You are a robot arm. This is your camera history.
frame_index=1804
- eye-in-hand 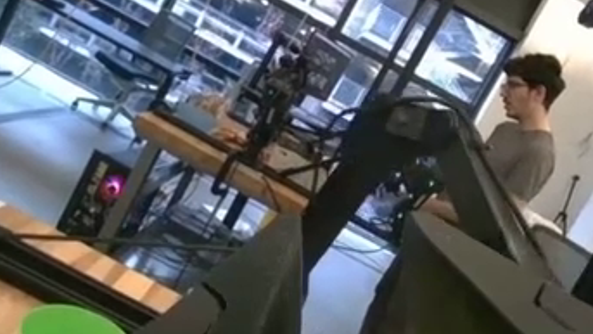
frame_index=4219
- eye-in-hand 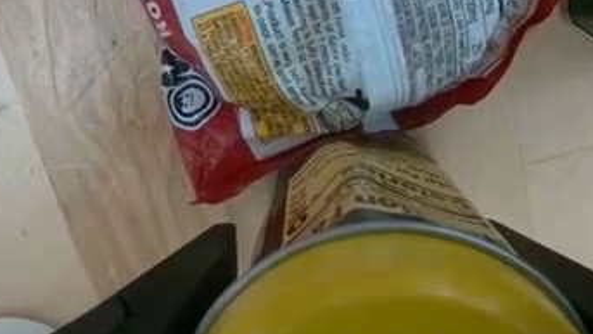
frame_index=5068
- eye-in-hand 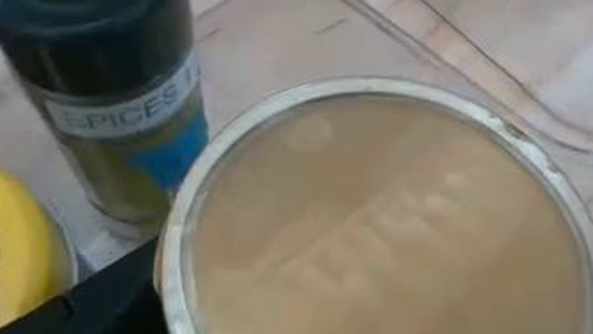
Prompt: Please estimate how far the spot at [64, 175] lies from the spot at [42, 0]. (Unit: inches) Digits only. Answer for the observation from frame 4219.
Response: 1.9

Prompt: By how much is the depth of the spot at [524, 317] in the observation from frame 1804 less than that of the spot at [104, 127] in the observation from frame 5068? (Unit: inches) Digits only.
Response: 2.7

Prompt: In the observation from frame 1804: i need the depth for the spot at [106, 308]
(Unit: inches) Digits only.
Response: 28.8

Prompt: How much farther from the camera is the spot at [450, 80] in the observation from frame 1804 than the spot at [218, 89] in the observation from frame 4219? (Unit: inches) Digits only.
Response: 177.1

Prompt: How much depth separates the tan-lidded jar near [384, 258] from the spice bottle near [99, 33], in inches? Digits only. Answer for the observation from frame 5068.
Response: 1.4

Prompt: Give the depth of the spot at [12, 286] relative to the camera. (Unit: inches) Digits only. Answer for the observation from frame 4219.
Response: 6.5

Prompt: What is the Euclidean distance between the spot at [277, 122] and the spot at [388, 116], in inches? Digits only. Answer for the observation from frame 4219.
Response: 1.1

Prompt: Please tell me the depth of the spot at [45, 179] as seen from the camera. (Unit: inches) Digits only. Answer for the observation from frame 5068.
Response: 8.4

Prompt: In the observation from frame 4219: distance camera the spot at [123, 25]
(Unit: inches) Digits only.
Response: 5.8

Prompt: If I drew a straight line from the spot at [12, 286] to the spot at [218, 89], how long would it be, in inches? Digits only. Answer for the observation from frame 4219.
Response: 3.5

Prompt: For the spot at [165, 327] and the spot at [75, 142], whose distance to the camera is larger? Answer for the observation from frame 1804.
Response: spot at [75, 142]

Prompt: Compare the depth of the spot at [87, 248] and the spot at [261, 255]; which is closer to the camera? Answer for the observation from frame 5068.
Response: spot at [261, 255]

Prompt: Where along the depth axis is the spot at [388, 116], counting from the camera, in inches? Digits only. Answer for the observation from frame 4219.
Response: 5.5

